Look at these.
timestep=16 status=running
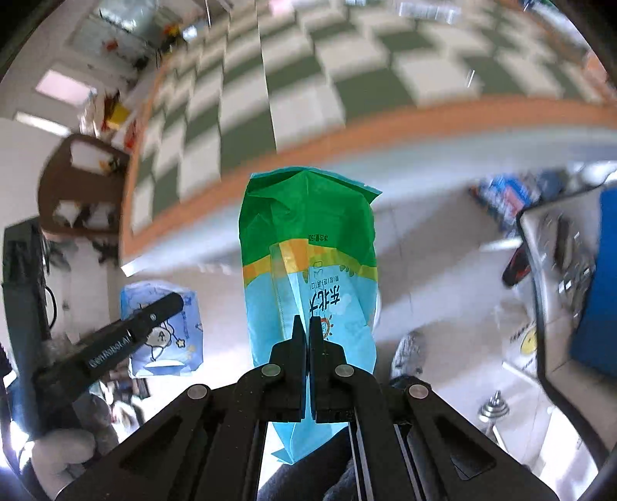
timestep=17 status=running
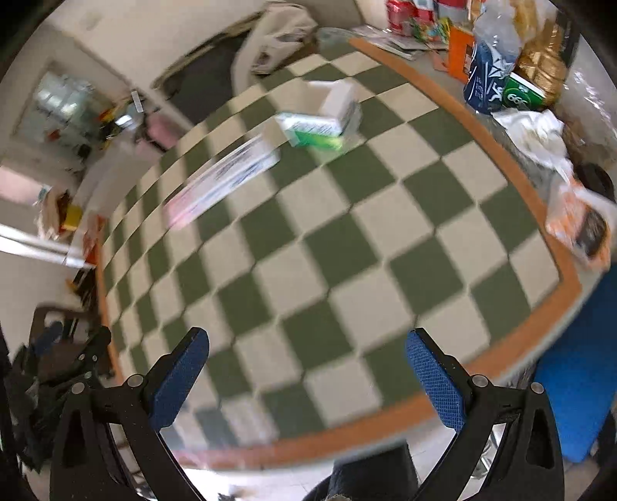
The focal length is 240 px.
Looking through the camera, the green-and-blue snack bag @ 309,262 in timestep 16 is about 128 mm away.
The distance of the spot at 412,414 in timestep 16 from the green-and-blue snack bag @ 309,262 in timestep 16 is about 90 mm.
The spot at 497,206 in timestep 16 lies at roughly 609 mm from the camera.
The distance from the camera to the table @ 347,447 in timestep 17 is 243 mm.
